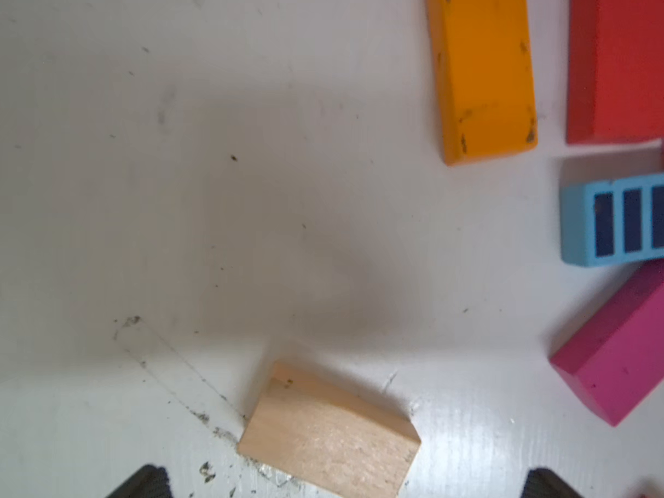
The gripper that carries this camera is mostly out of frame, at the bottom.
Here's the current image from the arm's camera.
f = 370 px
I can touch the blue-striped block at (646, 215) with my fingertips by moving 106 millimetres to the right, 48 millimetres up and 63 millimetres forward.
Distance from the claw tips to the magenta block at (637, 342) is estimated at 116 millimetres.
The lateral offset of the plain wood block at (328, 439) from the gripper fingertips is 7 millimetres to the left.
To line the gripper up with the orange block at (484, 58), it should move 44 millimetres to the right and 94 millimetres up.
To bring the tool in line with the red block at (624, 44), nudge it right.
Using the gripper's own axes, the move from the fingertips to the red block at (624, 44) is 92 millimetres to the right, 98 millimetres up and 80 millimetres forward.
